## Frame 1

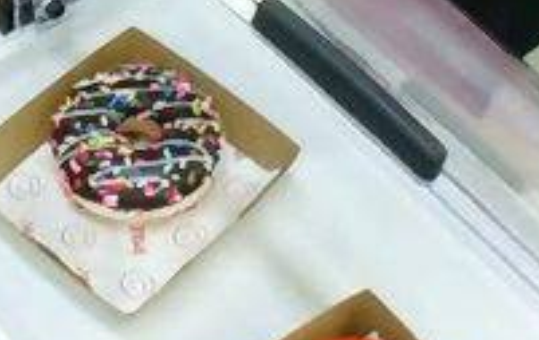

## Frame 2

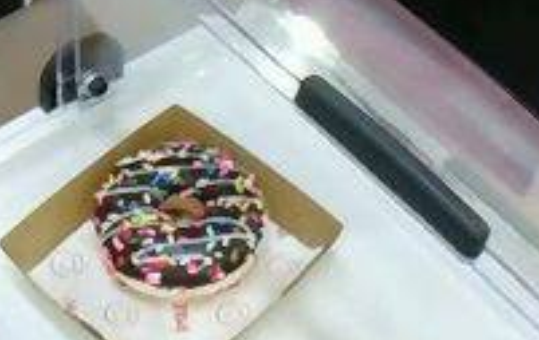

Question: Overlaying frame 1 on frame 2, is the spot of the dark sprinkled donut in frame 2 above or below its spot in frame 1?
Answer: below

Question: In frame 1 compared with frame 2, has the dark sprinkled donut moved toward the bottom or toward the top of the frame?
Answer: toward the top

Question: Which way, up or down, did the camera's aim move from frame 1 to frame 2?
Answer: up

